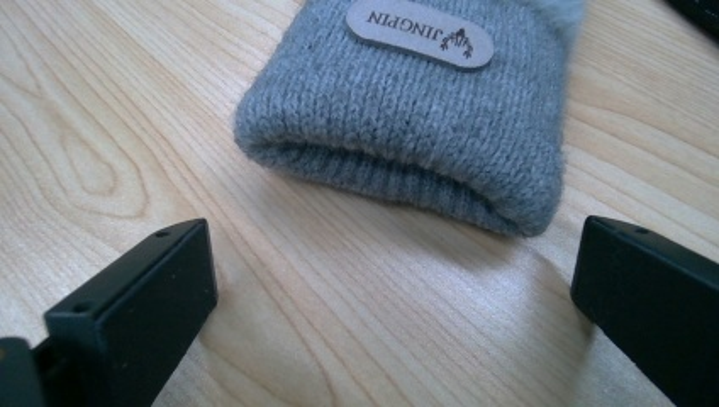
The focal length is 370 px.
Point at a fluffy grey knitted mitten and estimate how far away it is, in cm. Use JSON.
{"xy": [407, 131], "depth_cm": 8.1}
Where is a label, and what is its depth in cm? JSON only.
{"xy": [401, 24], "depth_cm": 8.9}
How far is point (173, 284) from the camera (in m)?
0.067
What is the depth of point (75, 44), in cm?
13.8
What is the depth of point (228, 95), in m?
0.127
